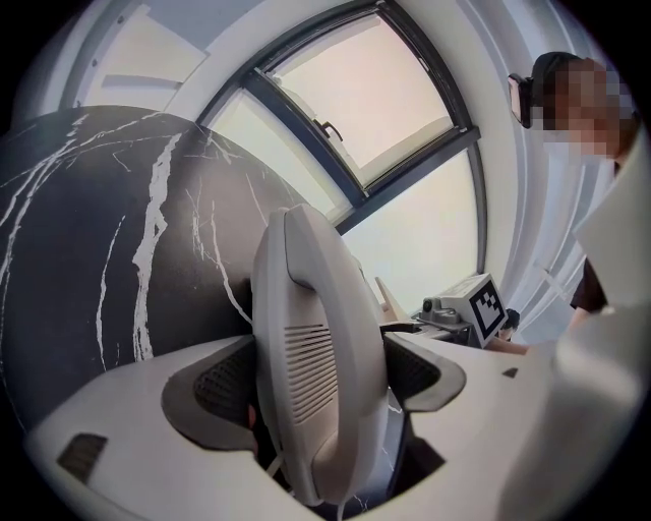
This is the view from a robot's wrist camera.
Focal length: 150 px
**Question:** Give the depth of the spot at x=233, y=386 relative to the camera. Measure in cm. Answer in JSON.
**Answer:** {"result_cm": 7.1}

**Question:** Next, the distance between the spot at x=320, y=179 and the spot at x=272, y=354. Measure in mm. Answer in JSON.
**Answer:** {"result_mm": 776}

